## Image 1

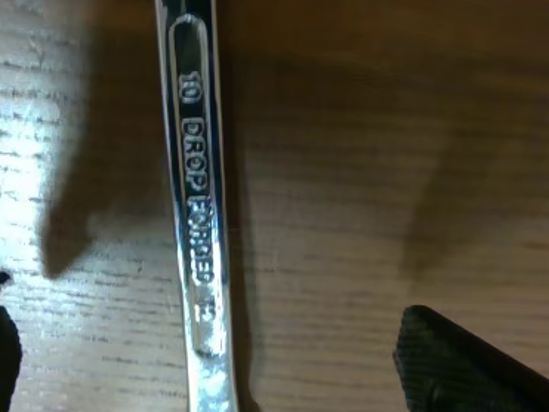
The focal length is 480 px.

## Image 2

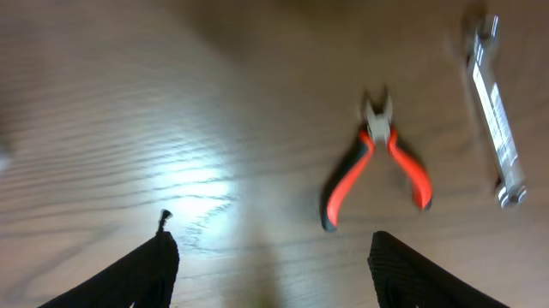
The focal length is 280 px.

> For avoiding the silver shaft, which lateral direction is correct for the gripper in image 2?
left
